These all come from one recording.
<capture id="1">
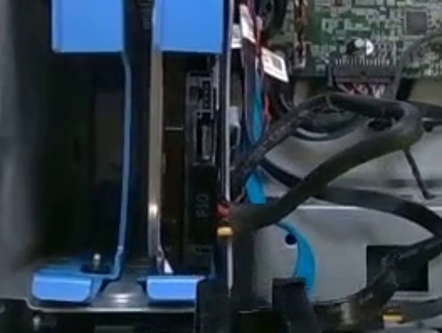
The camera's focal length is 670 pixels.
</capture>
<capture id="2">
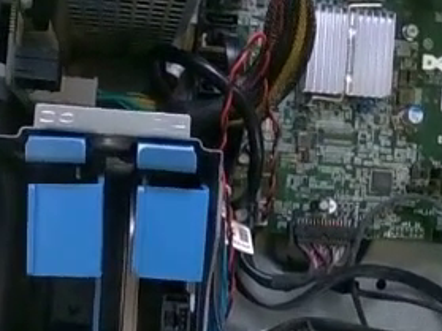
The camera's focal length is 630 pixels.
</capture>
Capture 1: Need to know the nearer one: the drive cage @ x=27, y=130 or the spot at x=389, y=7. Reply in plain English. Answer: Checking the drive cage @ x=27, y=130 against the spot at x=389, y=7, the one with less depth is the drive cage @ x=27, y=130.
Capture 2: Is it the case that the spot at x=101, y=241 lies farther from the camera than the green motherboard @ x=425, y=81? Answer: No.
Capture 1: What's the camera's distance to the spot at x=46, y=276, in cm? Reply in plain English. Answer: The estimated depth of the spot at x=46, y=276 from the camera is 19 centimetres.
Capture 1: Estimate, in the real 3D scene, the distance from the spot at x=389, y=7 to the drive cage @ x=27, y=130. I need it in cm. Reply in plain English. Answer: In the real scene, the spot at x=389, y=7 and the drive cage @ x=27, y=130 are separated by 20 centimetres, point to point.
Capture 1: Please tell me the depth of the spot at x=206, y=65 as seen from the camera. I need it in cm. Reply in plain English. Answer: The range from the camera to the spot at x=206, y=65 is 20 centimetres.
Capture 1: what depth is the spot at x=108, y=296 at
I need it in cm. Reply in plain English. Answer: In camera coordinates, the spot at x=108, y=296 has a depth of 20 centimetres.
